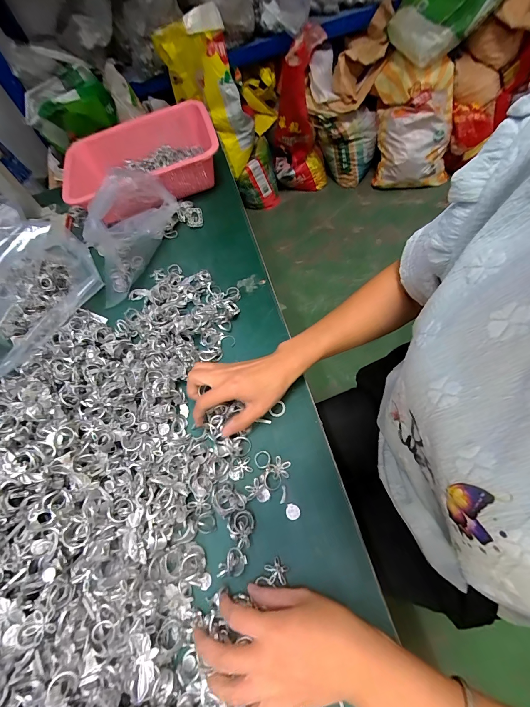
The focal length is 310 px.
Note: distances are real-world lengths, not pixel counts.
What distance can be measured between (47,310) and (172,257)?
212 mm

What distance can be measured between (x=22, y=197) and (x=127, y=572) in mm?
728

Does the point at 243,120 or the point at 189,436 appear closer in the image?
the point at 189,436

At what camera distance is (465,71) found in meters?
1.375

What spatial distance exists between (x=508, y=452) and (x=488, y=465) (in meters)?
0.015

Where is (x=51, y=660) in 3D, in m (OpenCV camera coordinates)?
(-0.187, 0.269, 0.272)

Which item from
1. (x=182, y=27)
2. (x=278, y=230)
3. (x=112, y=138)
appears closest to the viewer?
(x=112, y=138)

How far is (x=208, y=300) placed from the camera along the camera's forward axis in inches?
19.72

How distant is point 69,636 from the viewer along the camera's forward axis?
27.8cm

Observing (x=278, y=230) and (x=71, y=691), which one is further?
(x=278, y=230)

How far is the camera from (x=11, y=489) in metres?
0.332

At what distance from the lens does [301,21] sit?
1441 mm

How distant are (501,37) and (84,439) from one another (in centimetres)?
209.7

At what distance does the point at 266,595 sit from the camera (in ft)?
0.939

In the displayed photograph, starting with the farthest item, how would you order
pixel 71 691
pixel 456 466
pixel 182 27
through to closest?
pixel 182 27 → pixel 71 691 → pixel 456 466

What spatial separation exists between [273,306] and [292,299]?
3.049ft

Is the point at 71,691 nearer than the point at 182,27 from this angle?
Yes

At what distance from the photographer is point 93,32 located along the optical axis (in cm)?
122.6

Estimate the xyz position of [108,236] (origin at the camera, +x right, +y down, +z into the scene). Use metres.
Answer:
(-0.225, -0.168, 0.446)

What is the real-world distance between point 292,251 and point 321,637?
1649mm

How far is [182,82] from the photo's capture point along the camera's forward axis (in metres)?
1.264

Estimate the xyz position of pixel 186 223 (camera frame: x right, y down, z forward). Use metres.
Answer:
(-0.152, -0.250, 0.598)

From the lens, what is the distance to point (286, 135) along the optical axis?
1.440 meters
